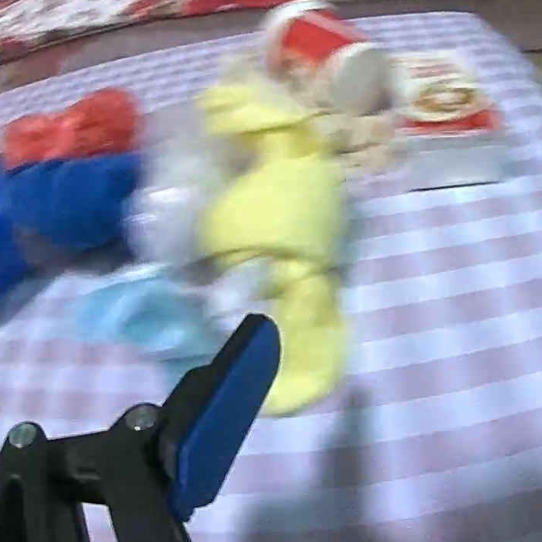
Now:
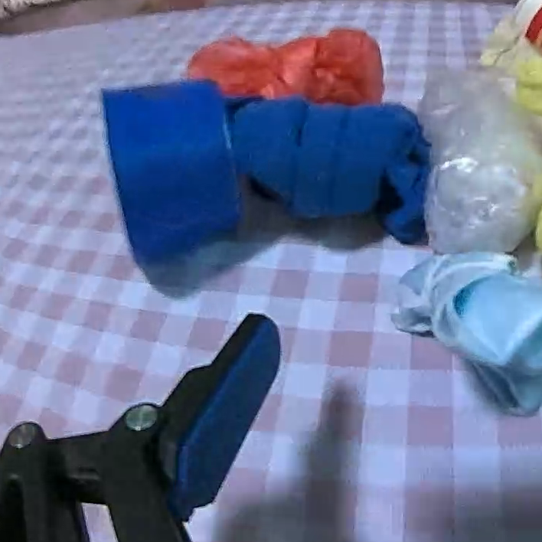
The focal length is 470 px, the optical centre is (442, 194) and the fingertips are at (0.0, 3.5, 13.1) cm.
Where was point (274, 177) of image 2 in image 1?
[43, 226]
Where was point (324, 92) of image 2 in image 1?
[91, 147]
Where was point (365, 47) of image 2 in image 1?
[118, 103]
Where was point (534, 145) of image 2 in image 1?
[219, 162]
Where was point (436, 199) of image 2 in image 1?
[124, 226]
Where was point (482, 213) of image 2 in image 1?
[155, 232]
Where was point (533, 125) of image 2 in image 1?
[220, 144]
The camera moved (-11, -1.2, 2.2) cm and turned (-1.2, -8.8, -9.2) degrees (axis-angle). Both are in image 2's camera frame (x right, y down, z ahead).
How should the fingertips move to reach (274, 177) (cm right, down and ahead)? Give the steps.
In image 1: (43, 226)
Lens distortion: too large to triangulate
Estimated depth ≈ 17.2 cm
Right of the camera ≈ -6.4 cm
Down from the camera ≈ -0.6 cm
Offset = (right, down, depth) - fingertips = (-6.4, -0.6, 17.2) - (0.0, 3.5, 13.1) = (-6.4, -4.1, 4.1) cm
Between the fingers? no
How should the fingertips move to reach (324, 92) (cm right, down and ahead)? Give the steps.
In image 1: (91, 147)
Lens distortion: too large to triangulate
Estimated depth ≈ 23.5 cm
Right of the camera ≈ -6.1 cm
Down from the camera ≈ -5.3 cm
Offset = (right, down, depth) - fingertips = (-6.1, -5.3, 23.5) - (0.0, 3.5, 13.1) = (-6.1, -8.8, 10.4) cm
Between the fingers? no
